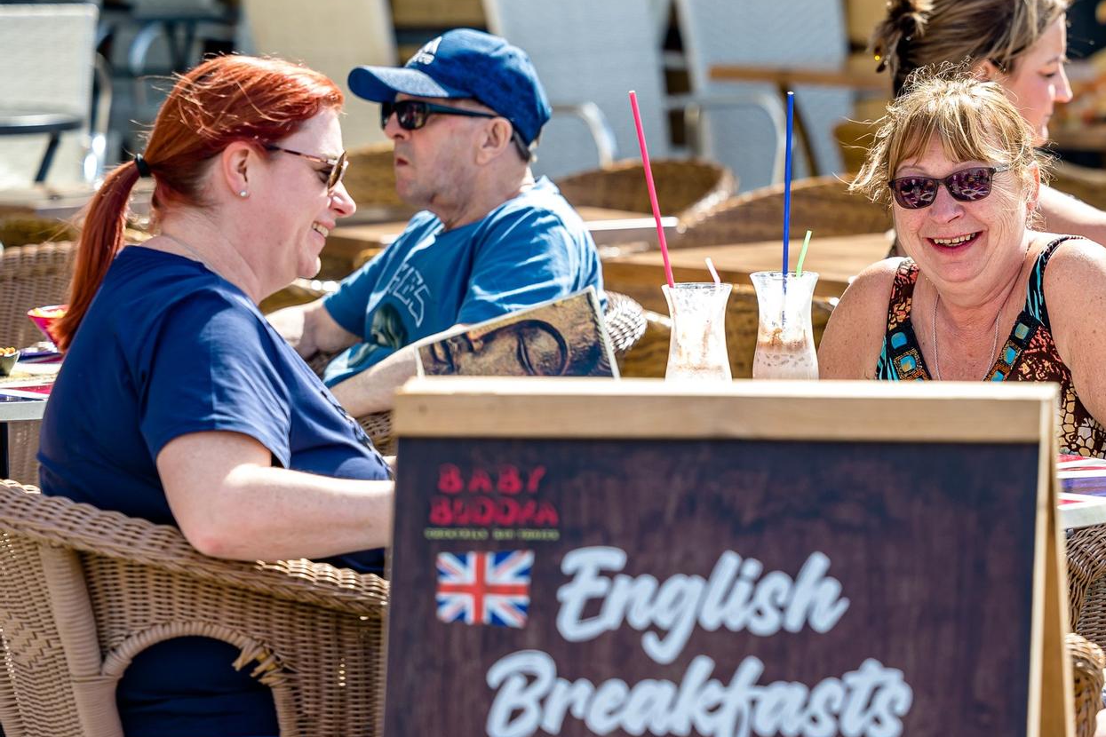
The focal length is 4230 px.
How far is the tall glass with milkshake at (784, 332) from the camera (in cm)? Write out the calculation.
Edge pixels: (779, 272), (780, 379)
Real size: about 12.7 cm
Size in pixels = sqrt((780 - 779)^2 + (379 - 272)^2) = 107 px
Distance from the camera = focal length * real size / size in pixels = 4230 * 12.7 / 107 = 502.1 cm
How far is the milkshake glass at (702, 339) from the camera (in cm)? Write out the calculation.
Edge pixels: (697, 282), (697, 381)
Real size: about 11.6 cm
Size in pixels = 381 - 282 = 99 px
Distance from the camera = focal length * real size / size in pixels = 4230 * 11.6 / 99 = 495.6 cm
